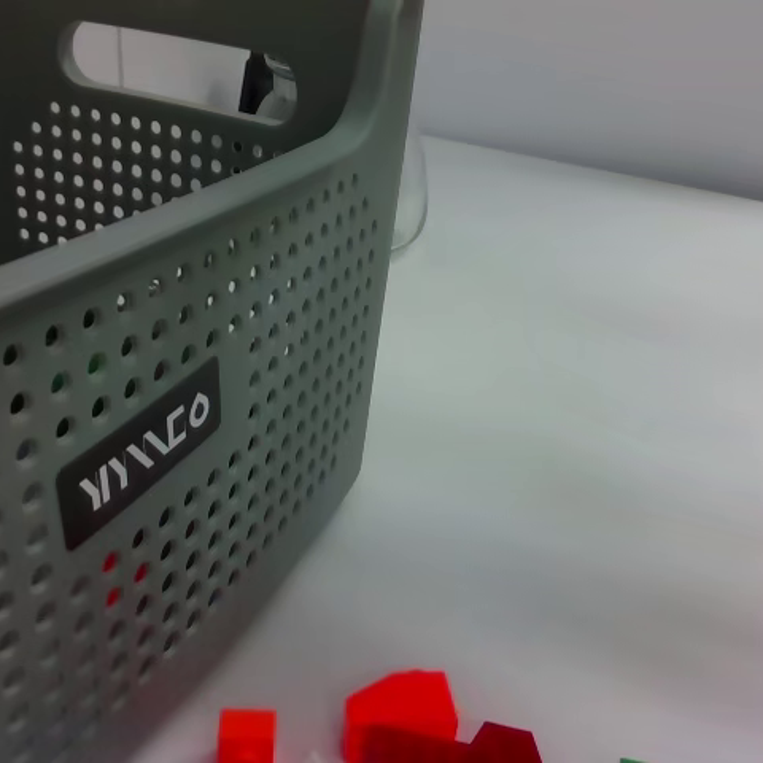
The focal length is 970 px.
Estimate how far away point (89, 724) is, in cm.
23.4
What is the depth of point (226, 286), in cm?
23.5
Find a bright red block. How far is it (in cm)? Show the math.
Pixel: (245, 732)
Endpoints: (218, 735), (274, 735)
Apparent span = 274 − 218 = 56 px
Actual span ≈ 1.5 cm
Distance from the camera = focal length × actual span ÷ apparent span = 970 × 1.5 ÷ 56 = 26.0 cm
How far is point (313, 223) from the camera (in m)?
0.270
